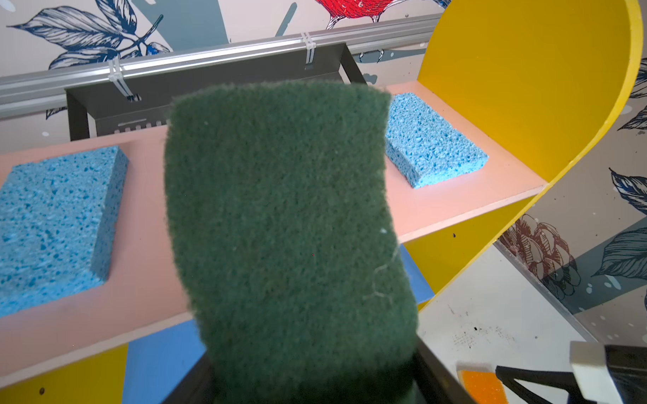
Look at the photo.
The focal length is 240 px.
Is distance camera to the spot at (454, 174) smaller than 10 centimetres? (yes/no)
no
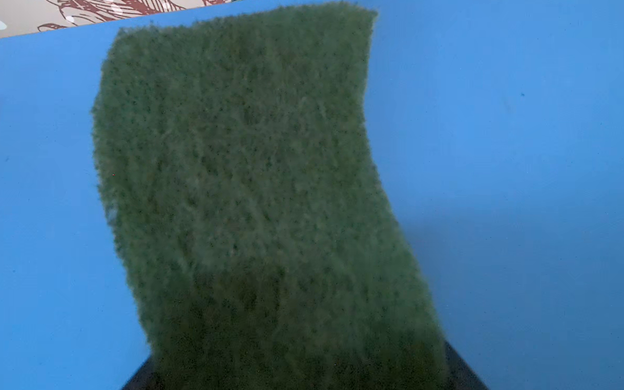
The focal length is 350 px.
Is distance camera to the spot at (553, 166) smaller than 30 centimetres? (yes/no)
yes
